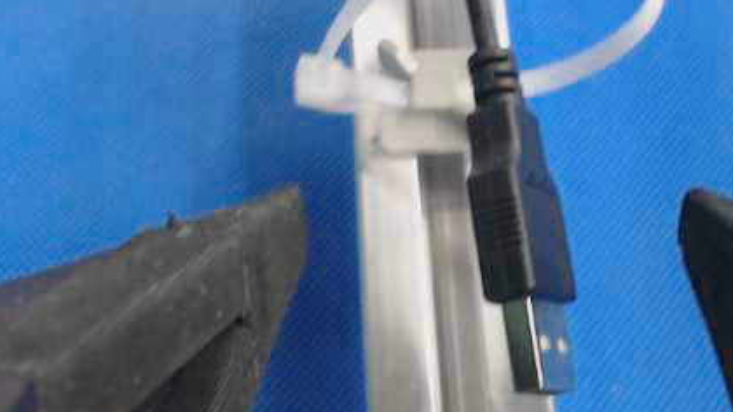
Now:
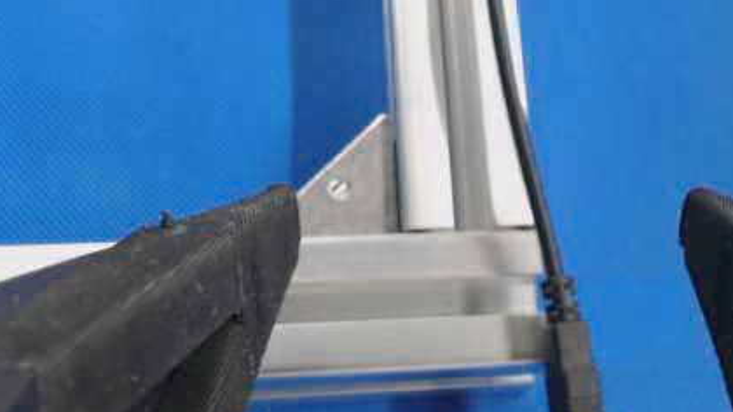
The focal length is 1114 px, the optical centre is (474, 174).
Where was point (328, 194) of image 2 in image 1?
out of view
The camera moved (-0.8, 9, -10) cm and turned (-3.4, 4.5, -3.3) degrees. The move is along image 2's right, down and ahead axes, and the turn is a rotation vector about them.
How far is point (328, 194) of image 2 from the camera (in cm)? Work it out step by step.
Match in image 1: out of view, so can't triangulate
Estimated depth ≈ 24.2 cm
